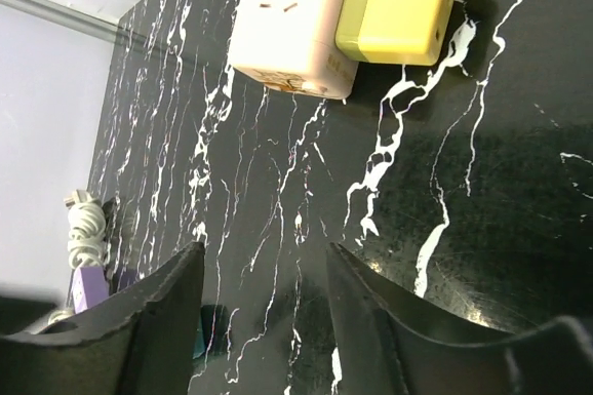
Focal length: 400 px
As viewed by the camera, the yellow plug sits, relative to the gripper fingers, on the right.
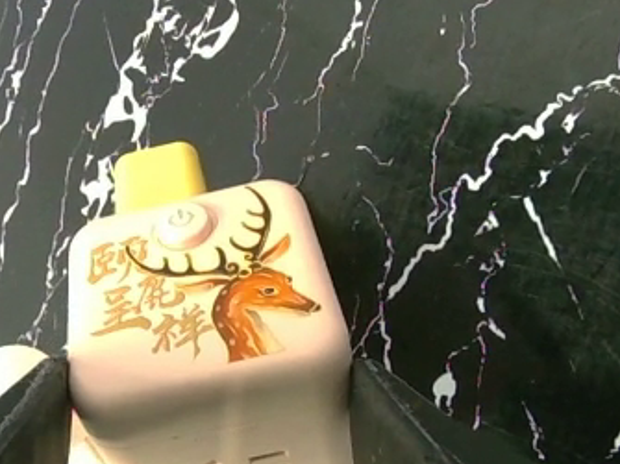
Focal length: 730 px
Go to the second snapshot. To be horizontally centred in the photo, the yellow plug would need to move right.
